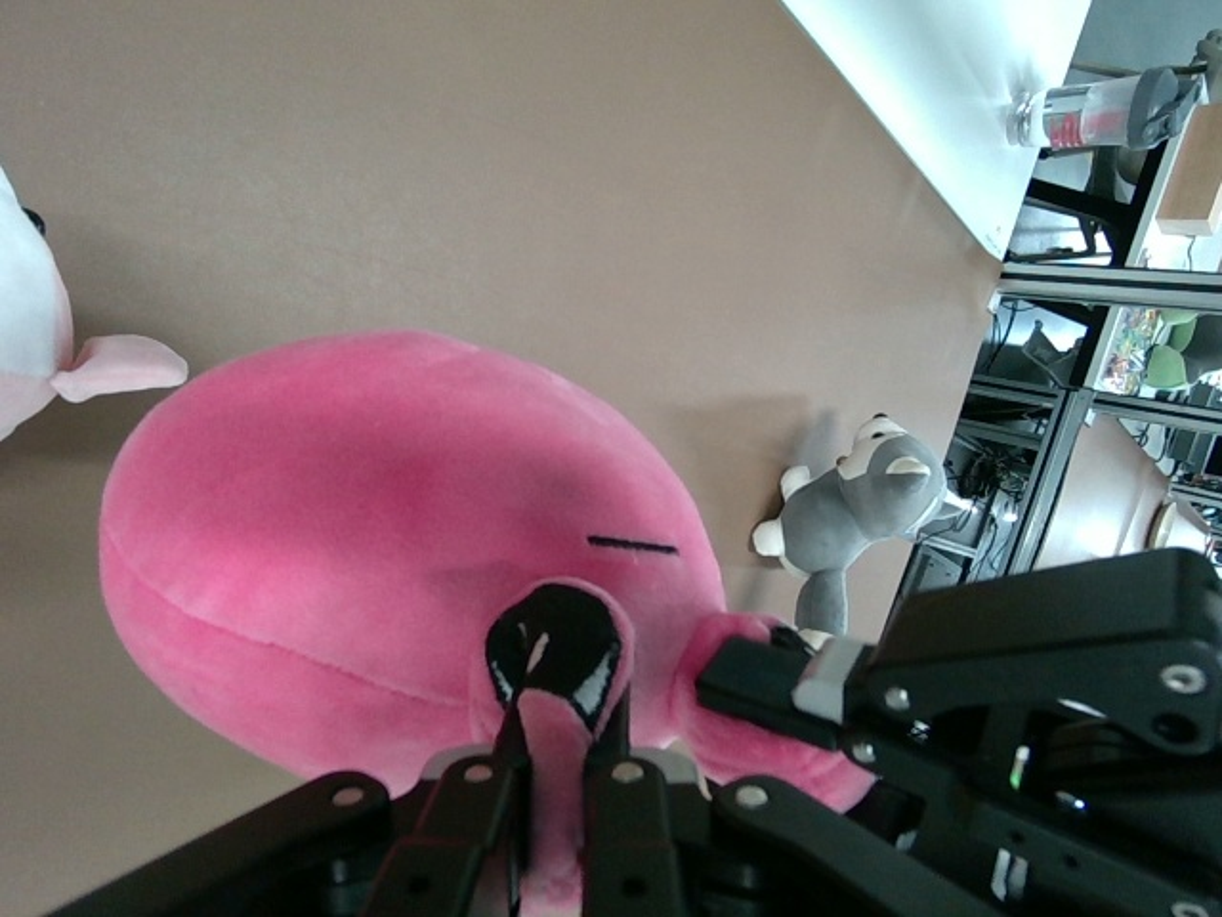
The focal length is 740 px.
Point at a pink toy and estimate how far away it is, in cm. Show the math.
Location: (329, 516)
Edge pixels: (146, 419), (844, 807)
Size in the image = sqrt((844 - 146)^2 + (807 - 419)^2) = 799 px
Physical size ≈ 20.5 cm
Depth = focal length * physical size / size in the image = 740 * 20.5 / 799 = 19.0 cm
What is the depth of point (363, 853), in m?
0.107
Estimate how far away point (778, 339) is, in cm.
76.0
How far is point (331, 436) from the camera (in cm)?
18.7
